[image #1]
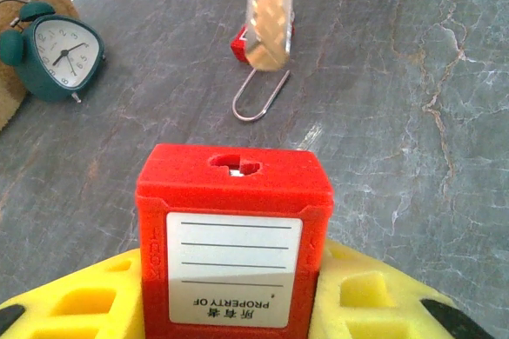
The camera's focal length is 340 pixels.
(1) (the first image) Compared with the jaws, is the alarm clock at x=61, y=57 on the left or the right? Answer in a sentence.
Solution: I'd say left.
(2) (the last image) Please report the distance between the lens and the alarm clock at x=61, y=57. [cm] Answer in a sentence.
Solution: I'd say 36.4 centimeters.
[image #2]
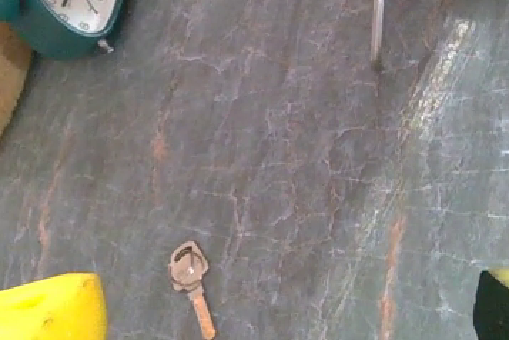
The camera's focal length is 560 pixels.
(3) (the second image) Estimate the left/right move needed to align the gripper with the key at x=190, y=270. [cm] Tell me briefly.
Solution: Best guess: 4.9 centimeters left.
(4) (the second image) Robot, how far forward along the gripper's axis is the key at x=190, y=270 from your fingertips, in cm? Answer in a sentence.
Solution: I'd say 15.7 centimeters.
